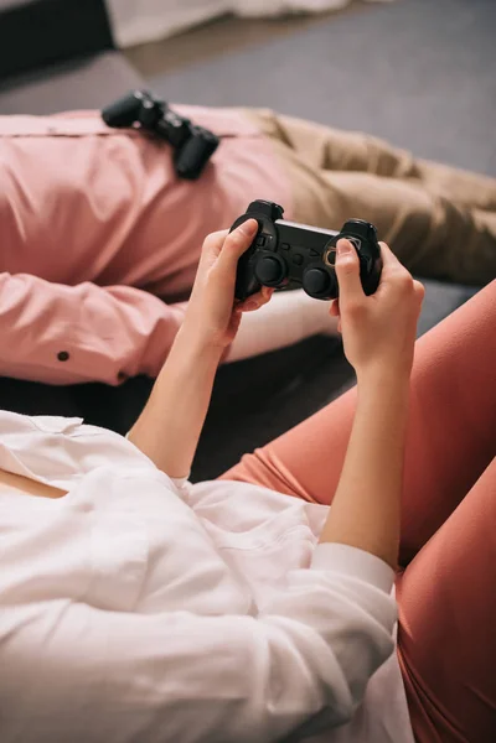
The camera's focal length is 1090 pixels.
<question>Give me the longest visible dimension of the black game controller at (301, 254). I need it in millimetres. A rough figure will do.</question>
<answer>around 153mm</answer>
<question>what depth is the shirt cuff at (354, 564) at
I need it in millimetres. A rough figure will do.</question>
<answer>around 1081mm</answer>
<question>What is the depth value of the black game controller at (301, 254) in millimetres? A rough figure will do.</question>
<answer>around 1226mm</answer>
